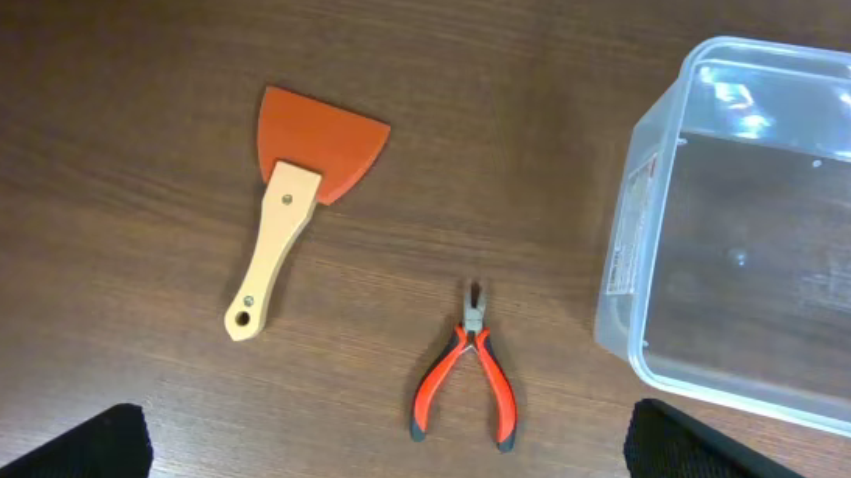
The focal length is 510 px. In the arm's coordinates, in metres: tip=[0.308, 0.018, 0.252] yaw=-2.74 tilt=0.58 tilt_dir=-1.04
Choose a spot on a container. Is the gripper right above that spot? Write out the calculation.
Container: pixel (744, 296)
Where the gripper would land: (421, 340)
Error right in the picture ≈ 0.221 m
Error up in the picture ≈ 0.031 m
Picture right, in the arm's axes = (cos(yaw), sin(yaw)) = (cos(-2.74), sin(-2.74)) = (-0.920, -0.391)
Picture up, in the arm's axes = (-sin(yaw), cos(yaw)) = (0.391, -0.920)
Move = error right · picture right + error up · picture up = 0.221 · (-0.920, -0.391) + 0.031 · (0.391, -0.920) = (-0.191, -0.115) m
Goal = tip + move = (0.308, 0.018) + (-0.191, -0.115) = (0.117, -0.097) m
Length of the move = √((-0.191)² + (-0.115)²) = 0.223 m
Lined up (within 0.02 m)? 0.223 ≥ 0.02, so no
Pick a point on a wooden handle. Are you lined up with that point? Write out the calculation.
Wooden handle: pixel (291, 189)
Where the gripper would land: (421, 340)
Error right in the picture ≈ -0.091 m
Error up in the picture ≈ 0.106 m
Picture right, in the arm's axes = (cos(yaw), sin(yaw)) = (cos(-2.74), sin(-2.74)) = (-0.920, -0.391)
Picture up, in the arm's axes = (-sin(yaw), cos(yaw)) = (0.391, -0.920)
Move = error right · picture right + error up · picture up = -0.091 · (-0.920, -0.391) + 0.106 · (0.391, -0.920) = (0.125, -0.062) m
Goal = tip + move = (0.308, 0.018) + (0.125, -0.062) = (0.433, -0.044) m
Length of the move = √(0.125² + (-0.062)²) = 0.140 m
Lined up (within 0.02 m)? 0.140 ≥ 0.02, so no
